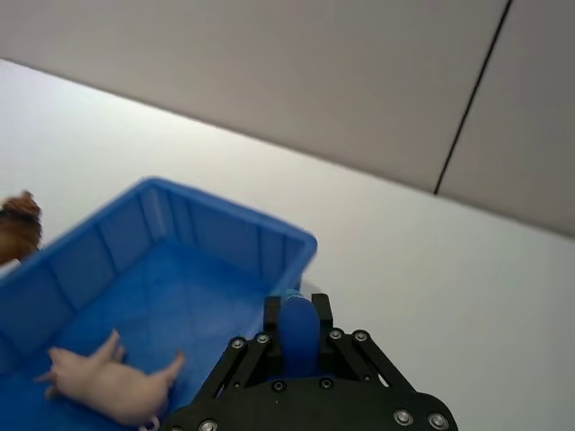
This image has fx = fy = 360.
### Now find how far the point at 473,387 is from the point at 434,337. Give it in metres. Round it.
0.05 m

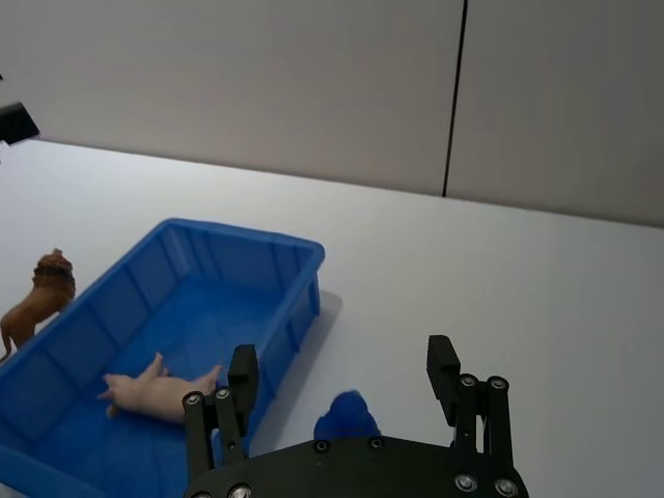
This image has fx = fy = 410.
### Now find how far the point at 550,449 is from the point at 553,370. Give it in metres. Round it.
0.07 m

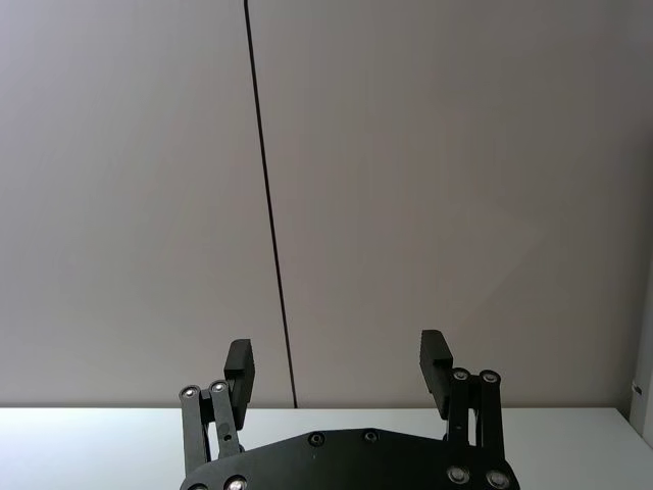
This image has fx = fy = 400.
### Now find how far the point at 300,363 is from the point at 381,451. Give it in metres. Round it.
0.47 m

